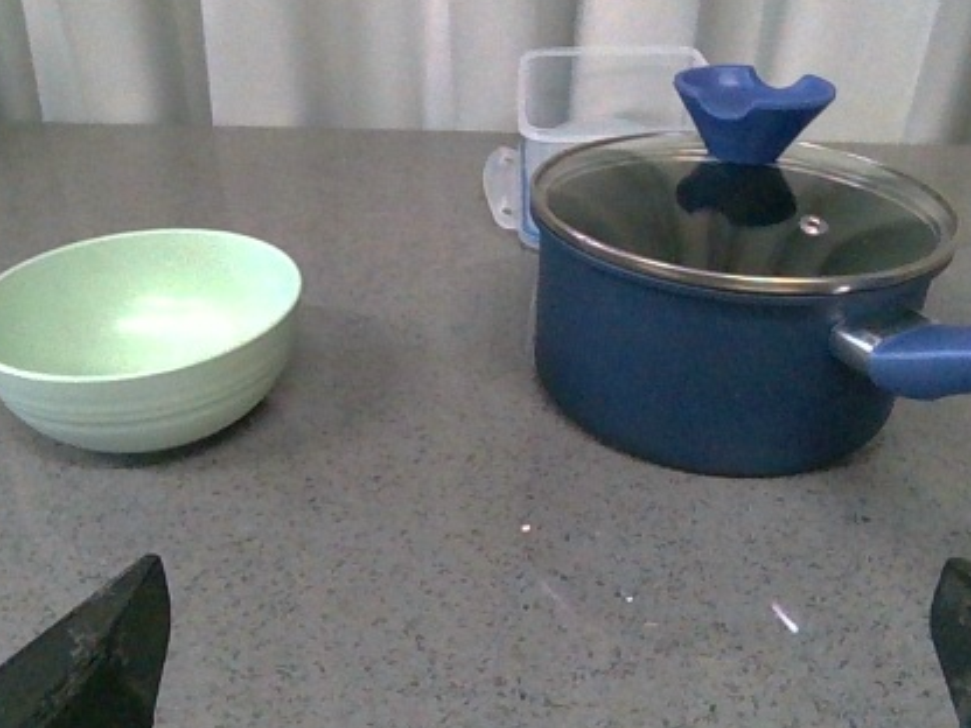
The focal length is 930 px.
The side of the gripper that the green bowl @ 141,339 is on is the left.
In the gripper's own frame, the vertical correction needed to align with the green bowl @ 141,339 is 0.139 metres down.
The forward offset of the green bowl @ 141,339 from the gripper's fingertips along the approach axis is 0.316 metres.
